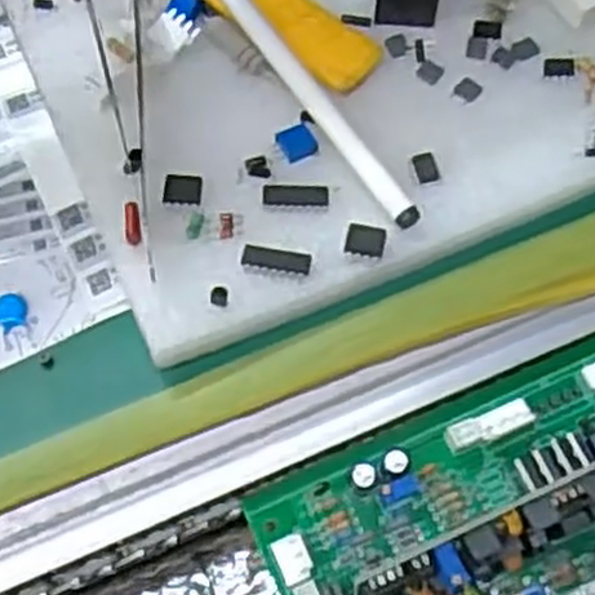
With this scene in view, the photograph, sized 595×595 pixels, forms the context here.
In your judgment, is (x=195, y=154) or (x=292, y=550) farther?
(x=195, y=154)

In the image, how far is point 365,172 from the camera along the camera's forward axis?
278mm

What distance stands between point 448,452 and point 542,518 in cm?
4.2

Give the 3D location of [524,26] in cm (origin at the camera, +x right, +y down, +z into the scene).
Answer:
(7.3, -8.7, 30.8)

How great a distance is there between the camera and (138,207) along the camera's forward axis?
0.900ft

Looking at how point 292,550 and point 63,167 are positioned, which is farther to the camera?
point 63,167

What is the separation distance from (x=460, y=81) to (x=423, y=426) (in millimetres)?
108

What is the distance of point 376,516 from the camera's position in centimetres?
26.8

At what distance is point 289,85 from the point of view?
0.290 metres

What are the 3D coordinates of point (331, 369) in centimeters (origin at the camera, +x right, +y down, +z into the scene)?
(0.9, 2.0, 27.0)

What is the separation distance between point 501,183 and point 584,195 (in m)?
0.024

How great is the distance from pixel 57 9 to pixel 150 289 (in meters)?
0.109

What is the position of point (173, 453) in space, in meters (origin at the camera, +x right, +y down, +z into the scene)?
(-0.034, 0.042, 0.263)

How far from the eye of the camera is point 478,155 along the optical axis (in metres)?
0.290

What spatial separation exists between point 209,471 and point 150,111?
10.8 cm

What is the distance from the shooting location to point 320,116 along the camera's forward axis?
11.29 inches

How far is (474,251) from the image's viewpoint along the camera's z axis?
11.02 inches

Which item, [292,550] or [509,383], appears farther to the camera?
[509,383]

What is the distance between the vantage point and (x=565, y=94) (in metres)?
0.296

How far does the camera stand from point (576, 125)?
0.955 ft

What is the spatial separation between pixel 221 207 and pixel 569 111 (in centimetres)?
11.0
